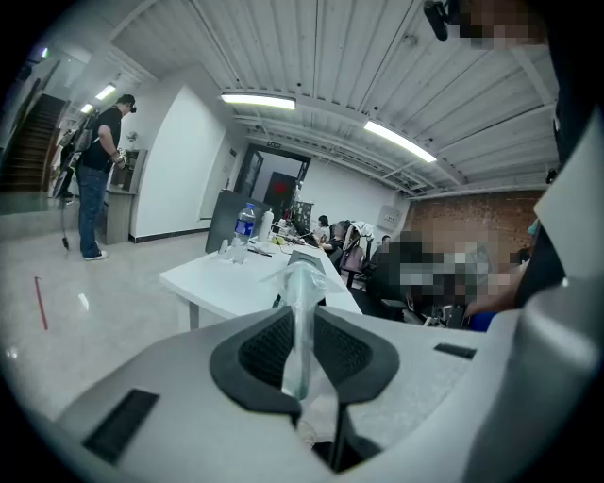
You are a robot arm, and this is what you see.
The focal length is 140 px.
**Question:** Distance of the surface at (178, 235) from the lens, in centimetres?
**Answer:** 232.0 cm.

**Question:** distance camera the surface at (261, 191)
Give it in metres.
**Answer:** 4.233 m.

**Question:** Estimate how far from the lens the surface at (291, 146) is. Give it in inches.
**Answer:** 136.8 in.

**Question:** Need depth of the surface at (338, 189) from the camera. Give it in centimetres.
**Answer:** 399.5 cm.

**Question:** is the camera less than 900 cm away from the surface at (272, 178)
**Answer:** Yes.

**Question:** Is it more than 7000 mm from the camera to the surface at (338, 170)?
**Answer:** No.

